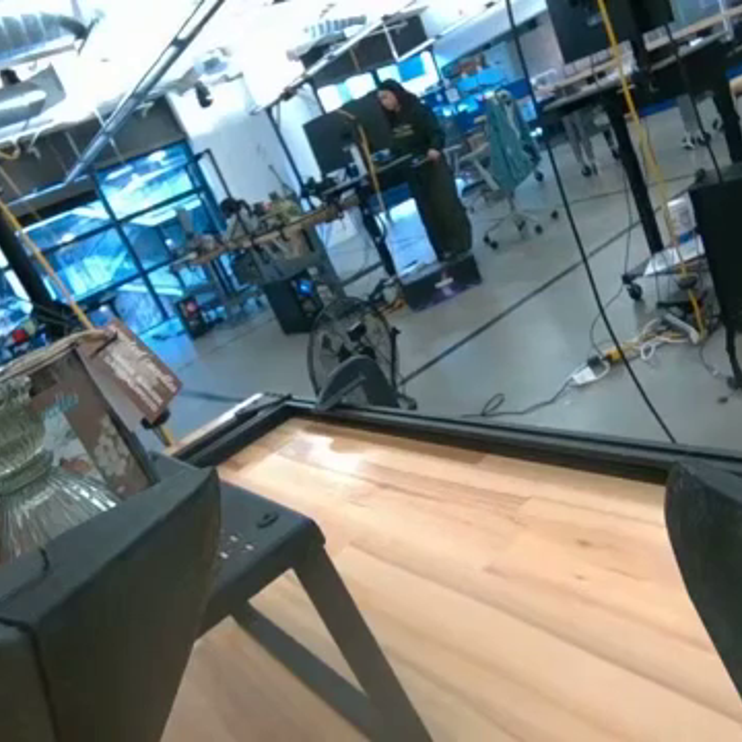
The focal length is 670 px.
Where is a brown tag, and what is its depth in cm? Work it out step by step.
Pixel: (132, 363)
Edges: (105, 342), (167, 404)
Span in the image = sqrt((167 - 105)^2 + (404 - 342)^2) = 88 px
Physical span: about 4.3 cm
Depth = focal length * physical span / span in the image = 670 * 4.3 / 88 = 32.7 cm
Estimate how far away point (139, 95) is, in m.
4.67
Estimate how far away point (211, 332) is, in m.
5.24
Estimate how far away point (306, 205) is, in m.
4.99
